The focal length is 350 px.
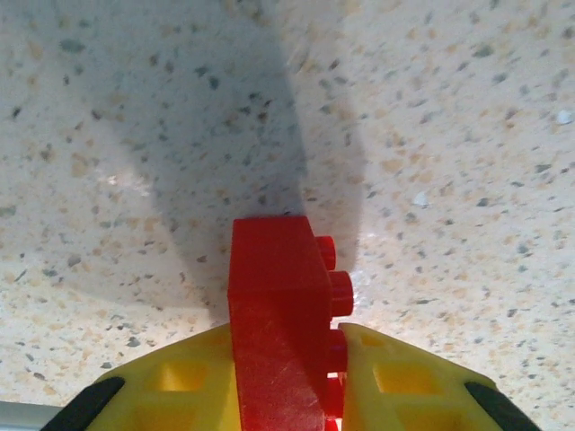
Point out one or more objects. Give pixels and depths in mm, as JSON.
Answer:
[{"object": "red lego", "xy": [279, 279], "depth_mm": 69}]

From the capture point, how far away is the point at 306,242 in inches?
3.16

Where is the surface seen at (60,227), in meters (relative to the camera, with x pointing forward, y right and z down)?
(0.087, -0.057, 0.003)

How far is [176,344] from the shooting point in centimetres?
7.6

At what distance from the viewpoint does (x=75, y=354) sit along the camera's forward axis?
0.340 feet

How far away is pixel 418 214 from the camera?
0.10m

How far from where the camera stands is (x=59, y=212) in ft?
0.28

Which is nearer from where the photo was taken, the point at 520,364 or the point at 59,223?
the point at 59,223

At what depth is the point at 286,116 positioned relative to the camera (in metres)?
0.08

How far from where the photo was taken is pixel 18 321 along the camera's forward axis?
0.318 ft

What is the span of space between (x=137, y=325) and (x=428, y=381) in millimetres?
79

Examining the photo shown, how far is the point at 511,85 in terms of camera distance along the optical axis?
8.5 cm

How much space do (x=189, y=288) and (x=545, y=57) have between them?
108mm

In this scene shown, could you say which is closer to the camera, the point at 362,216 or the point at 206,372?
the point at 206,372

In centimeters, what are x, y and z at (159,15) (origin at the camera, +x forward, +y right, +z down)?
(7.1, -2.6, -4.1)

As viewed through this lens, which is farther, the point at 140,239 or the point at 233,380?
the point at 140,239

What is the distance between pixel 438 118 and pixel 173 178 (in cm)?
6.7
